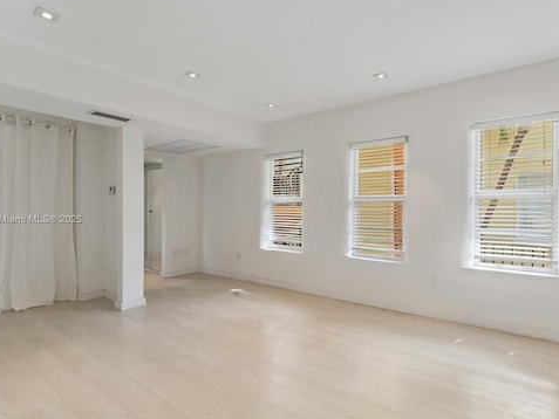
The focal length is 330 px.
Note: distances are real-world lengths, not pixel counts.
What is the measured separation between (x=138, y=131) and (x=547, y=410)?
16.3 ft

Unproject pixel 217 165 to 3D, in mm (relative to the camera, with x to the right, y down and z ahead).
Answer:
(-1182, -849, 6599)

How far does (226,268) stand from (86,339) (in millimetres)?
3208

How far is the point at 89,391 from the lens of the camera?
2368 millimetres

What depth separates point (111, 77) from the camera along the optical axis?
12.1 ft

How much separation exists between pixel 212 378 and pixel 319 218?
2906mm

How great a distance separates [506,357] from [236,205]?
4712 millimetres

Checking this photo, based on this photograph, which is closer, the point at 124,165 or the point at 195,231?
the point at 124,165

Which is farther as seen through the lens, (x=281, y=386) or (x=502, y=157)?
(x=502, y=157)

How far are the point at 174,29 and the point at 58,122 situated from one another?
3.03 m

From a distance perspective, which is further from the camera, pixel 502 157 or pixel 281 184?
pixel 281 184

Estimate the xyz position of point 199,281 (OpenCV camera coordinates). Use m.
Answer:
(-1.41, 1.31, 6.04)

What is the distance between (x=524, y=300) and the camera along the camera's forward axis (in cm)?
311

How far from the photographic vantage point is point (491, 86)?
11.1ft

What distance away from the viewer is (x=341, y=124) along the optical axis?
4684 millimetres

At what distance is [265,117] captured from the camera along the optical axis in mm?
5312

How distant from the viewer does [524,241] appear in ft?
10.5

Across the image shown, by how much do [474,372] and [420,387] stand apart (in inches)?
22.0

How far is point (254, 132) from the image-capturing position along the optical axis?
5.48 m

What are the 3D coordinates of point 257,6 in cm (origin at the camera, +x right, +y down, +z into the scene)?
(-15, -145, 243)

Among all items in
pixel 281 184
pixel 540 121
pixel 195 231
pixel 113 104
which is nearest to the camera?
pixel 540 121

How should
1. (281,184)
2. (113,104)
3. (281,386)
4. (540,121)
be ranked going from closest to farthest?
(281,386) → (540,121) → (113,104) → (281,184)

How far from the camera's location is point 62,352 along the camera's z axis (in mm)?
3042
